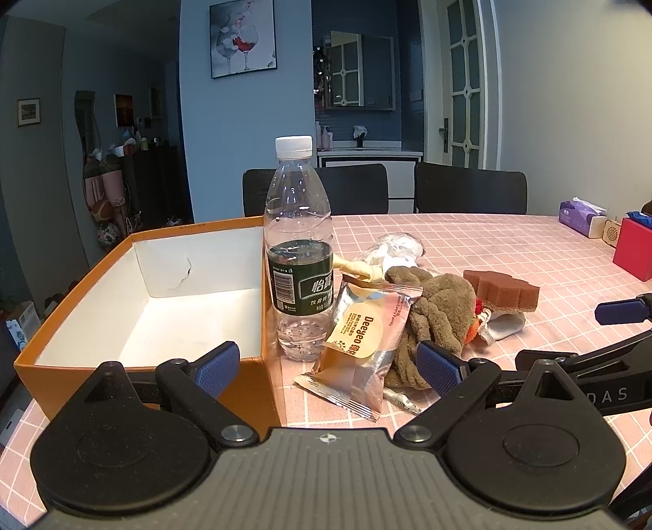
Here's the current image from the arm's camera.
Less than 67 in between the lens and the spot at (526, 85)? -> yep
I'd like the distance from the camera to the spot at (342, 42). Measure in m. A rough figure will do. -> about 2.04 m
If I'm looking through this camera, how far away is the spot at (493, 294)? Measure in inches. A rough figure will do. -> about 13 in
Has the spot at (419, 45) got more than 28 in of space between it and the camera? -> yep
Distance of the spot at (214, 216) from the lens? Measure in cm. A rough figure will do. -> about 206 cm
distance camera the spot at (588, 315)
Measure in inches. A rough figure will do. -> about 14 in
